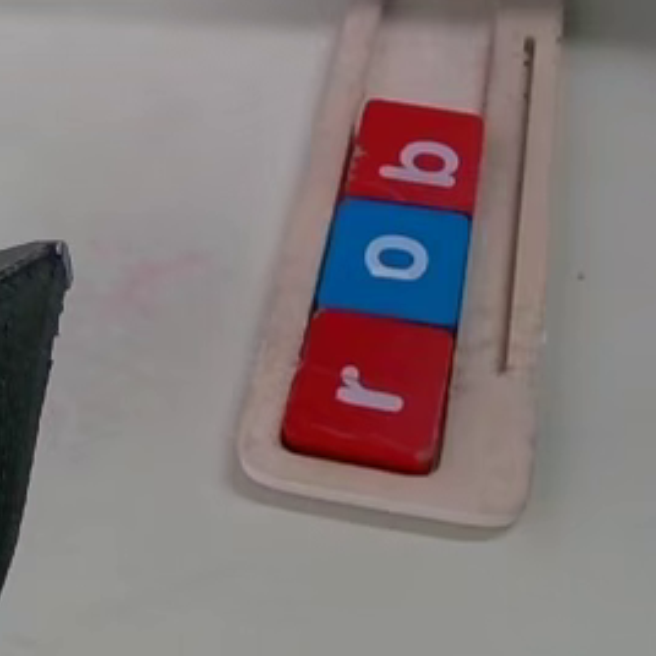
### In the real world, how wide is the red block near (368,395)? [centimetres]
3.0 centimetres

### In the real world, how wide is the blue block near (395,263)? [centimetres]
3.1 centimetres

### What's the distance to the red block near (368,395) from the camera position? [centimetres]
19.6 centimetres

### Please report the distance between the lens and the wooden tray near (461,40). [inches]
10.5 inches

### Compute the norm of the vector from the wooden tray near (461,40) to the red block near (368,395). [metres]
0.113 metres

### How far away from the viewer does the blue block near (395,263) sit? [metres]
0.216 metres

